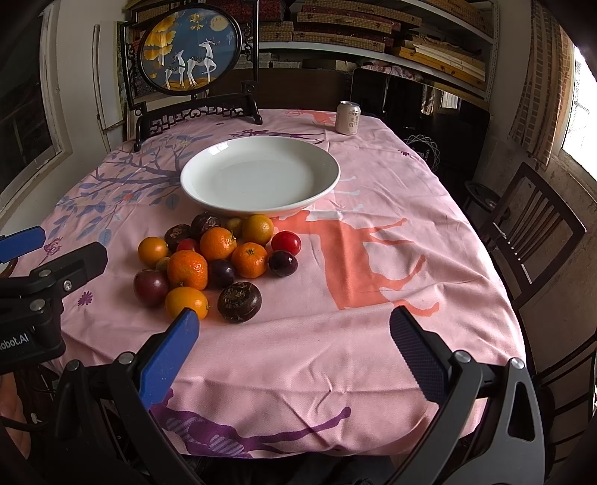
If I'm looking through this camera, how far away is pixel [260, 288]? (in cm) No need to be exact. Answer in JSON.

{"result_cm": 23}

How far does pixel [274, 198] lie from the point of view of this shot? (in cm) No need to be exact. Answer in JSON.

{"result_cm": 33}

How much distance separates the camera from pixel [388, 241]? (in cm) No need to be exact. Answer in JSON.

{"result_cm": 28}

distance from camera to pixel [238, 386]? (in cm) No need to be exact. Answer in JSON.

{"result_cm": 15}

distance from camera to pixel [129, 326]? (in cm) No need to be exact. Answer in JSON.

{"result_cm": 18}

What depth would a depth sensor at the camera report for pixel [322, 53]? (in cm) No need to be exact. Answer in JSON.

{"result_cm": 105}

